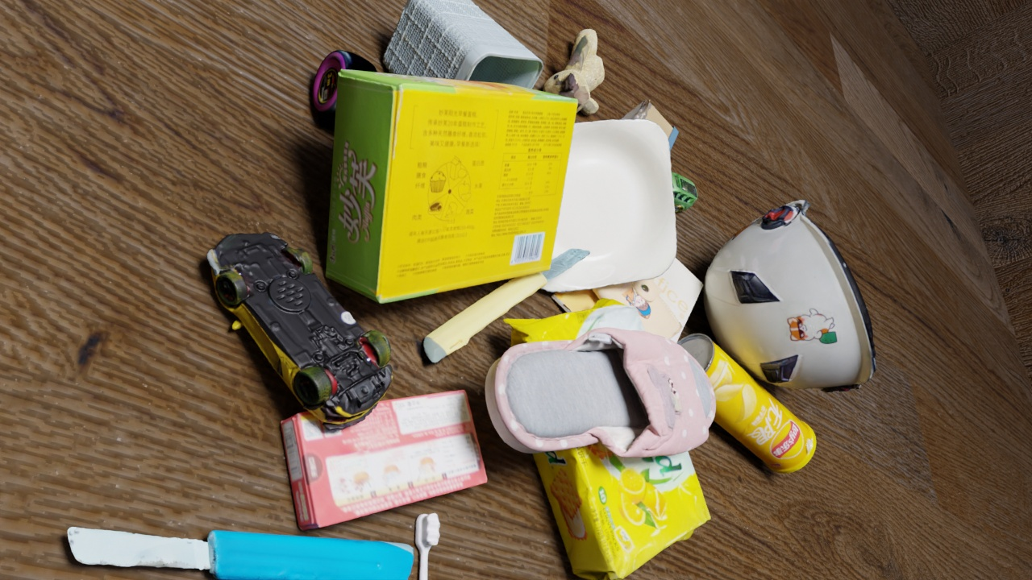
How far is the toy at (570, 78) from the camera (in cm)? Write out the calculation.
Edge pixels: (594, 30), (555, 94)
Physical size ≈ 9.0 cm
Apparent size = √((594 - 555)² + (94 - 30)²) = 75 px
Focal length ≈ 740 px
Distance = focal length × physical size / apparent size = 740 × 9.0 / 75 = 88.8 cm
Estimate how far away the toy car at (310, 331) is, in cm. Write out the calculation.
Edge pixels: (220, 241), (375, 406)
Physical size ≈ 15.5 cm
Apparent size = √((375 - 220)² + (406 - 241)²) = 226 px
Distance = focal length × physical size / apparent size = 740 × 15.5 / 226 = 50.8 cm
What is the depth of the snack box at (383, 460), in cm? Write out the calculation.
Edge pixels: (288, 474), (477, 439)
Physical size ≈ 13.9 cm
Apparent size = √((477 - 288)² + (474 - 439)²) = 192 px
Distance = focal length × physical size / apparent size = 740 × 13.9 / 192 = 53.6 cm
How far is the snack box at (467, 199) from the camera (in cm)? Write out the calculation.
Edge pixels: (330, 185), (564, 185)
Physical size ≈ 18.8 cm
Apparent size = 564 - 330 = 234 px
Distance = focal length × physical size / apparent size = 740 × 18.8 / 234 = 59.5 cm
